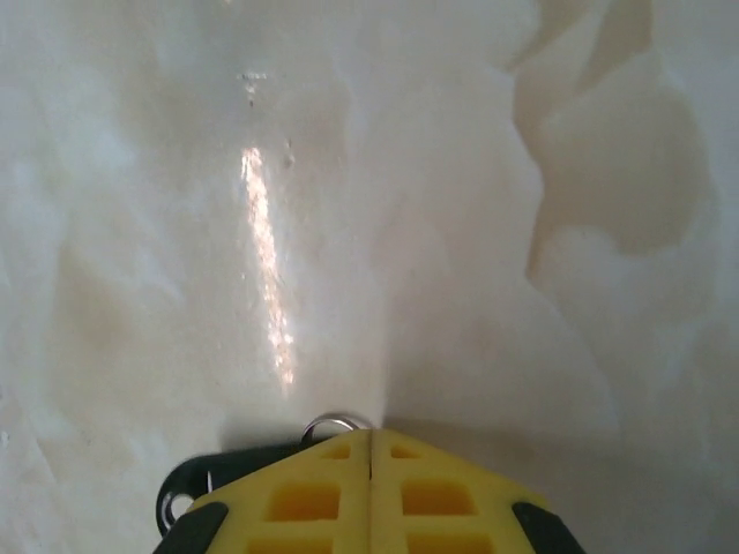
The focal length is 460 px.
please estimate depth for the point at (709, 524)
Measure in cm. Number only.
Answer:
8.4
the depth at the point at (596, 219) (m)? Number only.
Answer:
0.075
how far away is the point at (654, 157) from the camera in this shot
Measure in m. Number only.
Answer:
0.071
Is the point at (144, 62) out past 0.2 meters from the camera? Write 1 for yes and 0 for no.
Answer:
0
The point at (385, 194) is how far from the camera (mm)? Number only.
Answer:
83
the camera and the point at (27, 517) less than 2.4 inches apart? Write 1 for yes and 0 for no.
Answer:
0
